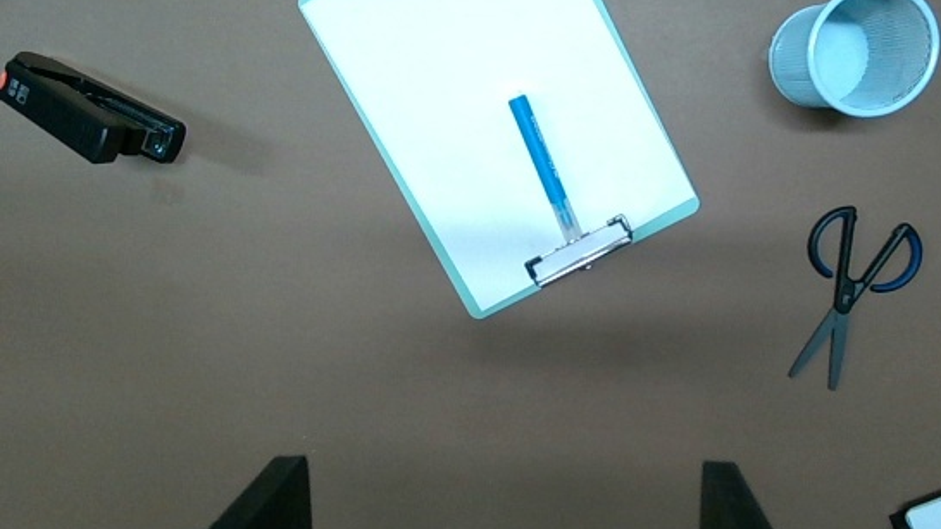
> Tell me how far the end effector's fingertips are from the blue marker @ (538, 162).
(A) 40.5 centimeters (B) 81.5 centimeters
(A)
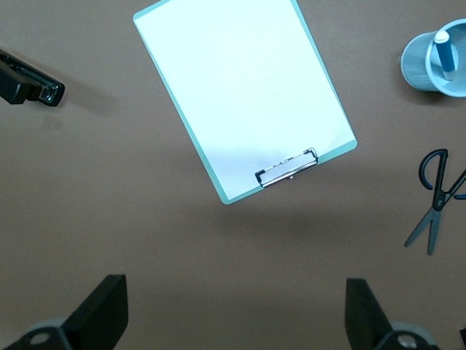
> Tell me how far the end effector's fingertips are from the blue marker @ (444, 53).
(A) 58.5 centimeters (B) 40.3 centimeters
(B)
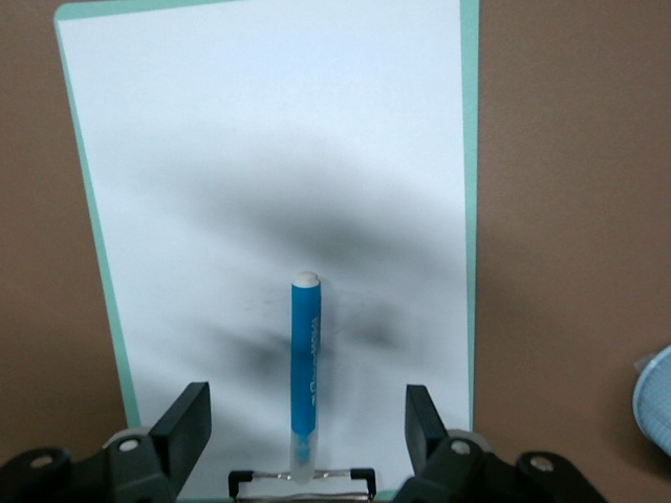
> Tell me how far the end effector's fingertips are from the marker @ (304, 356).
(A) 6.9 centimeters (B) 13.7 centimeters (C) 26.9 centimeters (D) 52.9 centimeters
(A)
